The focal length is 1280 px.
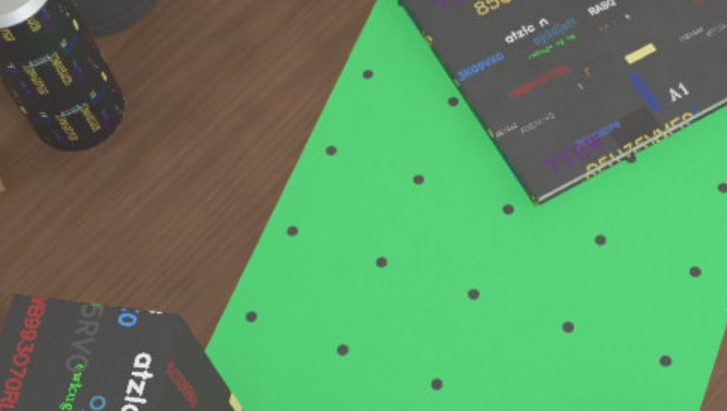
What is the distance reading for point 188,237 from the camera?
712 mm

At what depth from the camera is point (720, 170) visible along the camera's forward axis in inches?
27.33

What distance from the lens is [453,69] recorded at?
726 mm

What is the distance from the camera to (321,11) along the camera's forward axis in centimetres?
76.8

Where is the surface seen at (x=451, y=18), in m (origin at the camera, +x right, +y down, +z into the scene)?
(0.051, -0.108, 0.741)

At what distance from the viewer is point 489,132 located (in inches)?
28.00

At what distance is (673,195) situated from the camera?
0.690 m

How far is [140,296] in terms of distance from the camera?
0.700 m

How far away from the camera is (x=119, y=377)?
492mm

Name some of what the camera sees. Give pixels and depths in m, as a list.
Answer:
- can [36,42]: 0.643 m
- book [556,3]: 0.738 m
